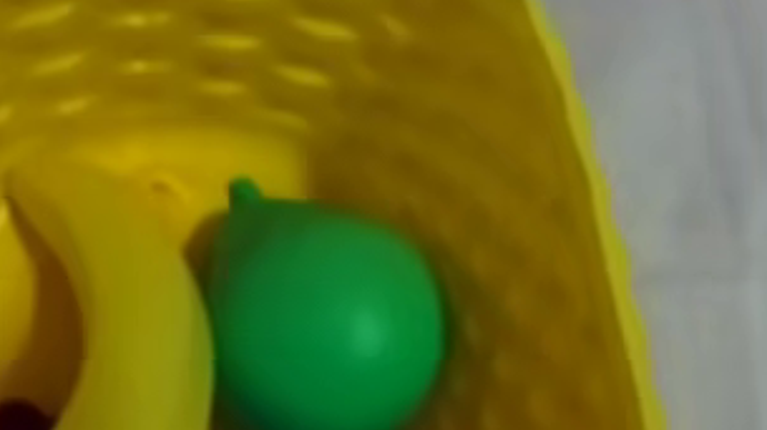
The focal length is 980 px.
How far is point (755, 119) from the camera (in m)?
0.34
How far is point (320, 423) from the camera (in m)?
0.26
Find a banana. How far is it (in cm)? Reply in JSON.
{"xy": [132, 265], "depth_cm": 26.3}
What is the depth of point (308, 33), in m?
0.26
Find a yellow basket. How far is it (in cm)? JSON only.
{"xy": [212, 33], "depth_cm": 26.6}
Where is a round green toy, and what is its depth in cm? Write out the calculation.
Pixel: (325, 303)
Opposite edges: (206, 297), (442, 359)
Span in pixels = √((442 − 206)² + (359 − 297)²) = 244 px
Physical span ≈ 6.8 cm
Depth = focal length × physical span ÷ span in pixels = 980 × 6.8 ÷ 244 = 27.3 cm
